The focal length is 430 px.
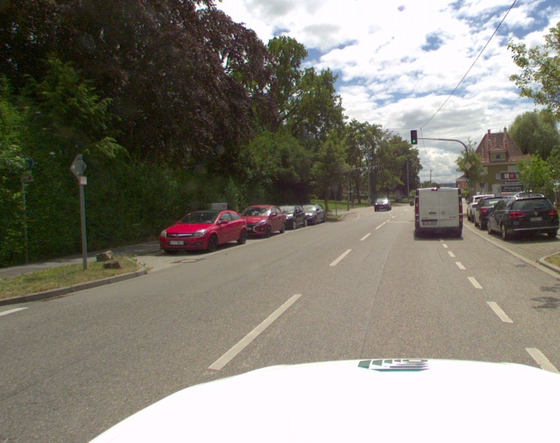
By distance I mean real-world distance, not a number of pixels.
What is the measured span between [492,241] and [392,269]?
626 cm

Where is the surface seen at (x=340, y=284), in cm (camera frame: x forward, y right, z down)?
(764, 113, 111)

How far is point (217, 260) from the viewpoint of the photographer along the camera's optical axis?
12903 mm

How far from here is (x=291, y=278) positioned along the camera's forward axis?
857cm

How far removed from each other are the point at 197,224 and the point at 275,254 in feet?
13.4

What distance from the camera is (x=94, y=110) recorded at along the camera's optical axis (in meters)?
16.4

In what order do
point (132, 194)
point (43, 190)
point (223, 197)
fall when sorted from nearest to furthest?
1. point (43, 190)
2. point (132, 194)
3. point (223, 197)

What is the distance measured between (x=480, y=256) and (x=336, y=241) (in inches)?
240

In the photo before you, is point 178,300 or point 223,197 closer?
point 178,300

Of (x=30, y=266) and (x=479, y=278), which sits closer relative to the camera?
(x=479, y=278)

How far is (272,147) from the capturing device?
3477 cm

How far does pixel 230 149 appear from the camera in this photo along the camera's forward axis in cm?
2974

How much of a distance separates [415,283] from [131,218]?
45.9 feet

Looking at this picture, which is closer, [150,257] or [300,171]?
[150,257]

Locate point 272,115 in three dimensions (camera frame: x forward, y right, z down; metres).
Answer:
(28.54, -0.29, -6.81)

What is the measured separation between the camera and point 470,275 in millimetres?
7772

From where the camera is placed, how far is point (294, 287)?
7.64 m

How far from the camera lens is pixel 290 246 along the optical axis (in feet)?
49.2

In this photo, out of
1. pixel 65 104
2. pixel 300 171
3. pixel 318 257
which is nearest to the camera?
pixel 318 257

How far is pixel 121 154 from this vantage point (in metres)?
17.1

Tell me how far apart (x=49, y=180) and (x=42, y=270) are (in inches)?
162

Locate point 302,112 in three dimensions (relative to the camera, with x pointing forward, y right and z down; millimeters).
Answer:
(44244, 2566, -11024)

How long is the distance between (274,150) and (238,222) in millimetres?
18165
